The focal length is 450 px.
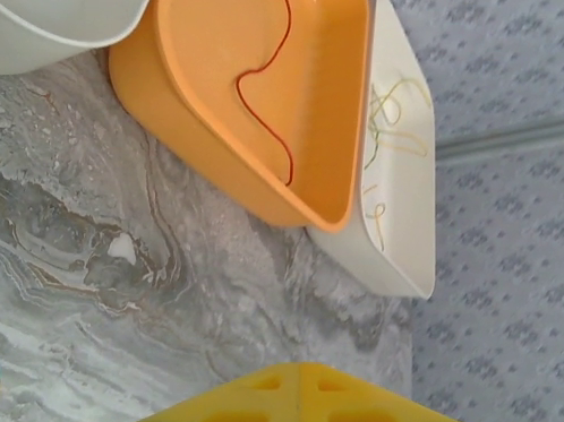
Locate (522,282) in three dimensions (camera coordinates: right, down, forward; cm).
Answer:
(40.8, 12.1, 73.8)

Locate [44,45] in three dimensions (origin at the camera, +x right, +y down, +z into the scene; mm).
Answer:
(-97, -68, 184)

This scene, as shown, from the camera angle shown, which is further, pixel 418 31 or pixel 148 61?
pixel 418 31

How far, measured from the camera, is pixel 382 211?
0.664 meters

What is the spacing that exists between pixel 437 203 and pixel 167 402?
2.342 feet

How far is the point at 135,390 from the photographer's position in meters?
0.276

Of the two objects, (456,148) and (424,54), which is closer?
(424,54)

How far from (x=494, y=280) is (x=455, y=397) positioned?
0.694ft

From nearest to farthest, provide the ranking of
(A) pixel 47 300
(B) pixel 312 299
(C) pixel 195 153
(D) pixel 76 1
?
(A) pixel 47 300, (D) pixel 76 1, (C) pixel 195 153, (B) pixel 312 299

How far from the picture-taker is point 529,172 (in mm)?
803

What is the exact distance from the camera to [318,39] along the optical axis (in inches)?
20.85

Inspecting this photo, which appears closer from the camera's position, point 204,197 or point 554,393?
point 204,197

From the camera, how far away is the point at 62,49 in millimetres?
188

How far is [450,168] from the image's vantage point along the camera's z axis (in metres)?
0.891

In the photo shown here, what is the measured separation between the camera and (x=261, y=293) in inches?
15.72

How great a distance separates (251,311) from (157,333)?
0.343ft

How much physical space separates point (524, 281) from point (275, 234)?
526 mm

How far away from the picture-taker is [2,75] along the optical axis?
0.236 metres

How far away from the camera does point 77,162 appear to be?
0.265 metres

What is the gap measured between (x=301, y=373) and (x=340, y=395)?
1.1 cm

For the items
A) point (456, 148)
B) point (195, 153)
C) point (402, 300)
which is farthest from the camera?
point (456, 148)

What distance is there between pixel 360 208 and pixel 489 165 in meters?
0.544

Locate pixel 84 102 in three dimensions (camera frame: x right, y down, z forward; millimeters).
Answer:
(-121, -67, 275)
